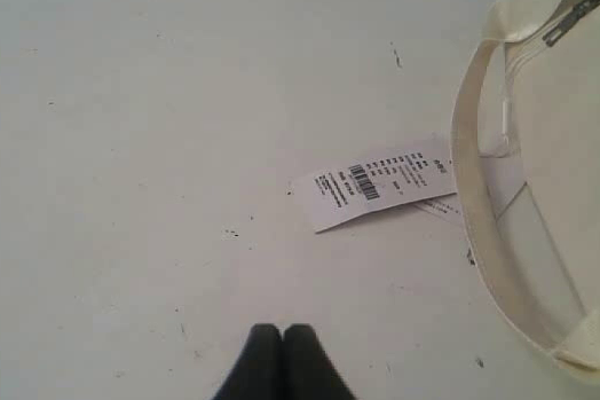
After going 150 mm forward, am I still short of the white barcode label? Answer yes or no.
yes

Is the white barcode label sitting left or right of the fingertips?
right

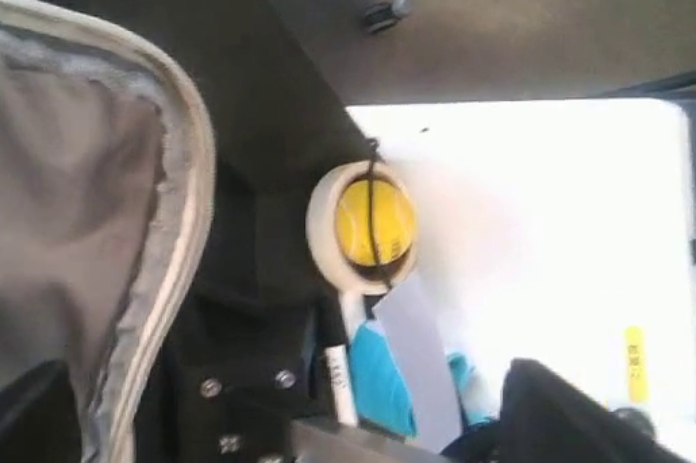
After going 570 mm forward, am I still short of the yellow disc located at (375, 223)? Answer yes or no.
no

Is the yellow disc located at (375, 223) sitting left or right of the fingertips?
right

